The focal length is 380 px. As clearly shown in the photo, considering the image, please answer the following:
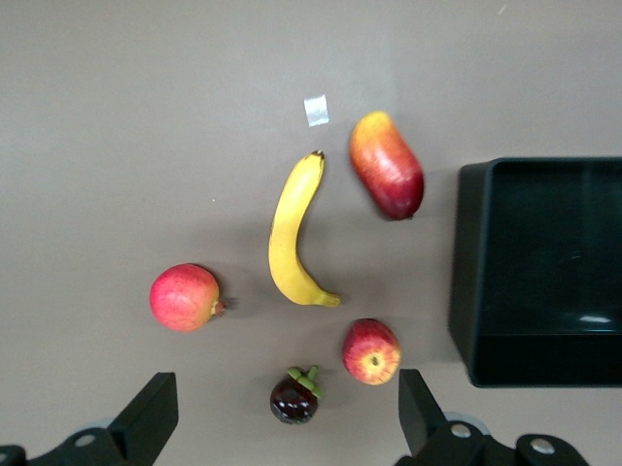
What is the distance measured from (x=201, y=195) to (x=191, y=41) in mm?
173

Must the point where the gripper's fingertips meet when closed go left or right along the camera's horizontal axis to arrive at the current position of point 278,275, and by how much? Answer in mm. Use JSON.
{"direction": "left", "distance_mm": 32}

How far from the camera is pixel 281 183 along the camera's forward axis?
45.2 cm

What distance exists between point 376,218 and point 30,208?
42.7 centimetres

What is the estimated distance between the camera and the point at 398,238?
46.7cm

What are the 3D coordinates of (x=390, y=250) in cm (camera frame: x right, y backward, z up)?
(9.5, -47.0, -1.7)

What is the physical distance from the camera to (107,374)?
513mm

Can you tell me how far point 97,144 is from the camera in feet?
1.454

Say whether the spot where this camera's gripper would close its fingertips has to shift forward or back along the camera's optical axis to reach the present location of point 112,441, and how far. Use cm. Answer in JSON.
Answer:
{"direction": "back", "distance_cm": 6.1}

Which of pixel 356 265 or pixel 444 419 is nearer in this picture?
pixel 444 419

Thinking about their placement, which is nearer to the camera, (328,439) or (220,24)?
(220,24)

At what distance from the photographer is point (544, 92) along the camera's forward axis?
0.426m

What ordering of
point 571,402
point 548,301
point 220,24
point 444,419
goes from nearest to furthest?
point 444,419 < point 220,24 < point 548,301 < point 571,402

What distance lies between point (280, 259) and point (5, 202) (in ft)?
1.145

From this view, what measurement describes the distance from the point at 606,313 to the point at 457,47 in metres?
0.387

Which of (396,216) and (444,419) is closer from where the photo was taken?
(444,419)

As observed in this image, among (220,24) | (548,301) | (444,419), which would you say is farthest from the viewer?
(548,301)

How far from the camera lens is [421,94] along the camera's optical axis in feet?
1.404

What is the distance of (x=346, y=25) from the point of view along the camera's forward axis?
41.2cm

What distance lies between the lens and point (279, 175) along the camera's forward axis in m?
0.450

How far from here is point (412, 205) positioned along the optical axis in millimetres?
413

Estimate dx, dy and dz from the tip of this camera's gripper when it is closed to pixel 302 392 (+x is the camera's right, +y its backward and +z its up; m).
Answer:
(-0.004, -0.302, -0.131)

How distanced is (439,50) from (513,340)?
36.6 centimetres

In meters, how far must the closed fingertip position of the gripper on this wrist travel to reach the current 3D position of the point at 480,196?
0.288

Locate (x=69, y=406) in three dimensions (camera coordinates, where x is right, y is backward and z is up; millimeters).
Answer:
(-344, -525, -238)

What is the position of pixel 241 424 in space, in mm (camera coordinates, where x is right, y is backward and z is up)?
(-102, -529, -265)

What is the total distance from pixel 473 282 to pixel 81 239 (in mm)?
468
